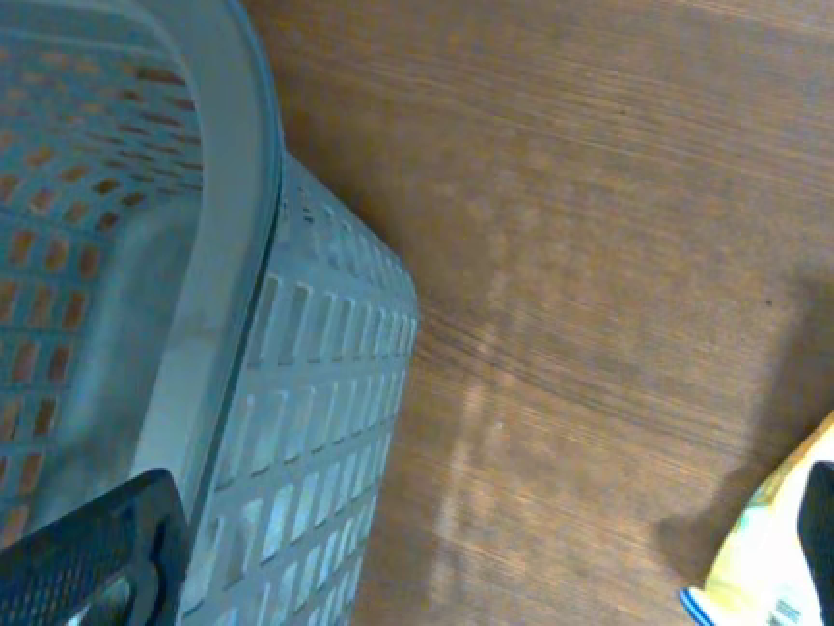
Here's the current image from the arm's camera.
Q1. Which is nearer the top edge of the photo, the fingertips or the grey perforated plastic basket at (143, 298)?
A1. The grey perforated plastic basket at (143, 298).

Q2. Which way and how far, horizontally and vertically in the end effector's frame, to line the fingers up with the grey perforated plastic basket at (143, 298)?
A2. 0.25 metres left, 0.13 metres down.

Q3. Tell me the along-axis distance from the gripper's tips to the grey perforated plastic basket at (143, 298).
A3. 0.32 metres.

